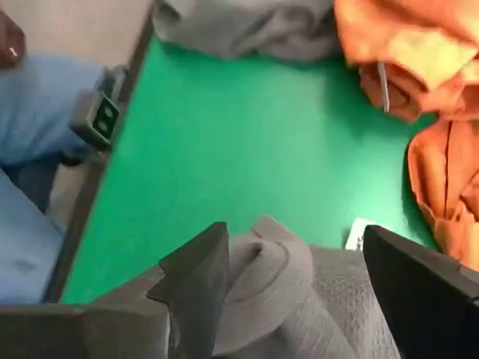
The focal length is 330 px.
* **the orange towel at column 449, row 45 horizontal offset from tool tip:** Right: 16.0 centimetres
* **distance from fingertips to the dark grey towel at column 282, row 29:** 35.3 centimetres
* **end effector approach offset of the orange towel at column 449, row 45:** 23.8 centimetres
